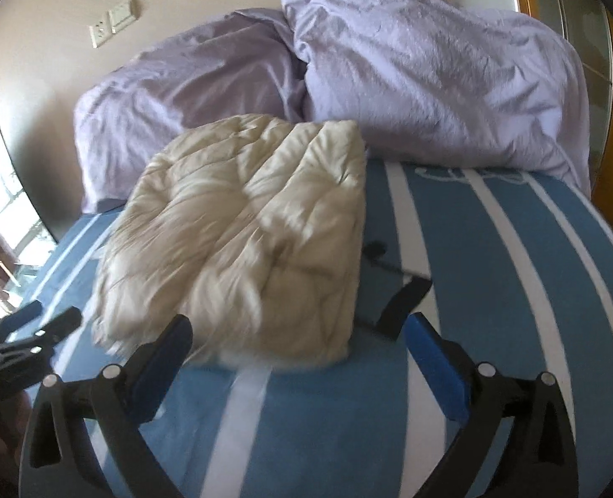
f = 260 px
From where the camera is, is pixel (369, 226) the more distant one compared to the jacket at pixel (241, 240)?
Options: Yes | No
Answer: Yes
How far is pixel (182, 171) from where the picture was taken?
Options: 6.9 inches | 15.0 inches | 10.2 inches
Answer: 10.2 inches
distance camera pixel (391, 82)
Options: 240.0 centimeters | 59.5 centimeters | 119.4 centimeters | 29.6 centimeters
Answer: 29.6 centimeters
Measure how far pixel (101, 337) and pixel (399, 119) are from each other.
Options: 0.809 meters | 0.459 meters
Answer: 0.459 meters
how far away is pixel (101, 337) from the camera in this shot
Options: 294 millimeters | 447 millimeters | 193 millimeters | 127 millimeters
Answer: 193 millimeters
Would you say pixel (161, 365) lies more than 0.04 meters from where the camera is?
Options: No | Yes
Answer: Yes
